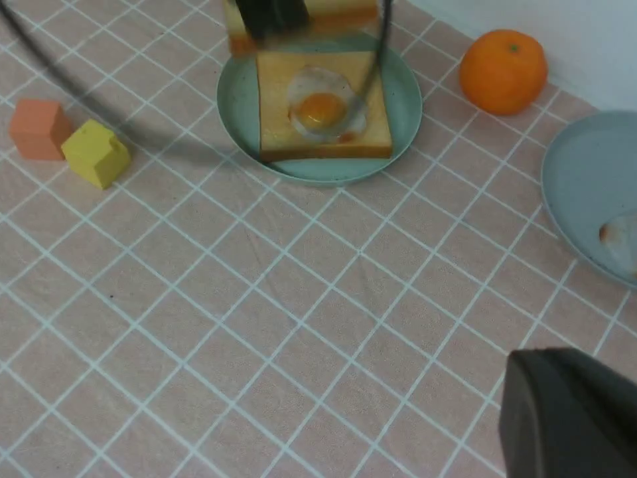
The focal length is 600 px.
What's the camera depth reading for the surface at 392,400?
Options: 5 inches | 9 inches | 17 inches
17 inches
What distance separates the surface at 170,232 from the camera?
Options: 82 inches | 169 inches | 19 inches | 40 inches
19 inches
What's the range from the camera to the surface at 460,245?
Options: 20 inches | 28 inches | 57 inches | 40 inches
20 inches
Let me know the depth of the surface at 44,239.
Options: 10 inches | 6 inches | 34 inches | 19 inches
19 inches
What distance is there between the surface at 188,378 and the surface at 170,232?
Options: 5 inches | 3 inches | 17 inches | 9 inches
5 inches
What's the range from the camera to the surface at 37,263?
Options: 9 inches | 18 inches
18 inches
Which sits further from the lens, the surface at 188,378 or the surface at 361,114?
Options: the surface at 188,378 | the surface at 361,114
the surface at 361,114
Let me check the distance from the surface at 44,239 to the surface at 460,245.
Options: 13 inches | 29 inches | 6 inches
13 inches
